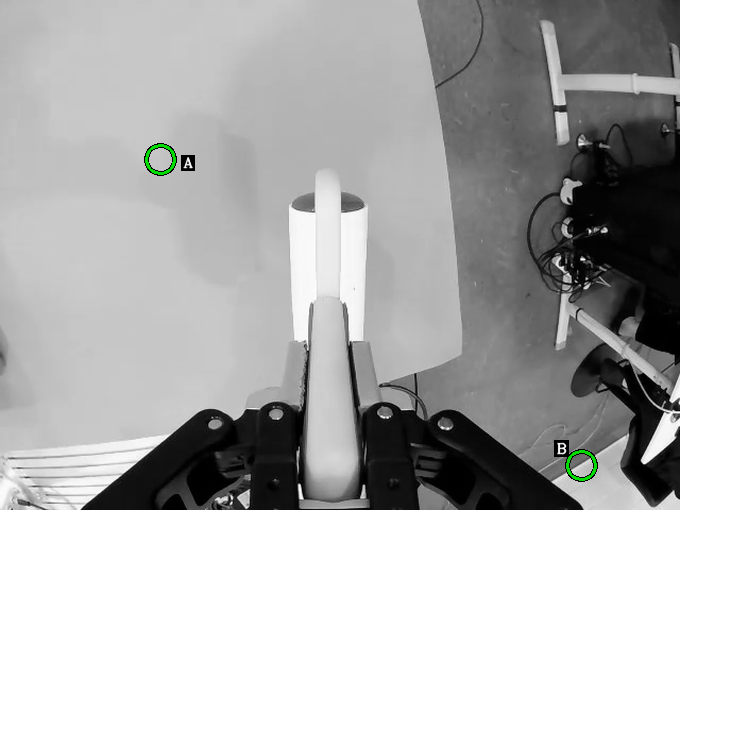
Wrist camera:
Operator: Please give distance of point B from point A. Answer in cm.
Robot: 284.0 centimetres.
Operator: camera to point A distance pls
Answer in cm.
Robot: 28.5 centimetres.
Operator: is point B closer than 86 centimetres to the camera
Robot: No.
